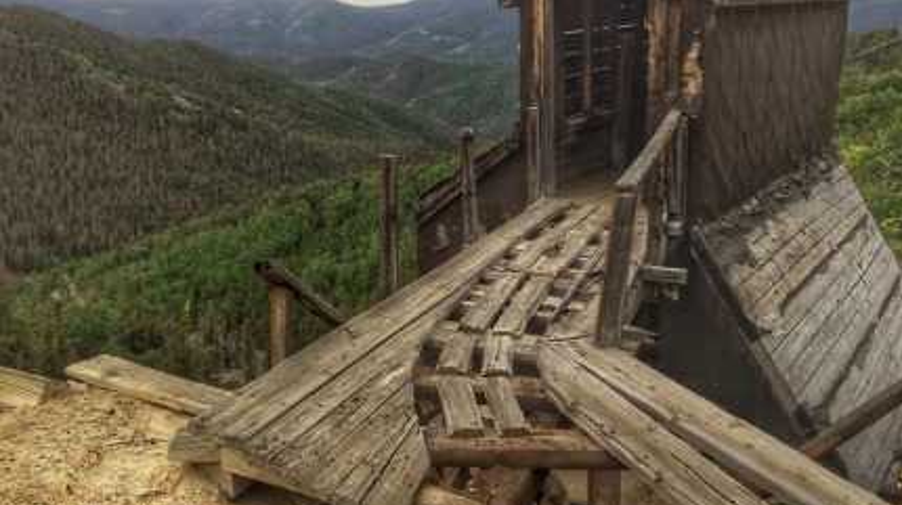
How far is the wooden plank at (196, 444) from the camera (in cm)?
523.0
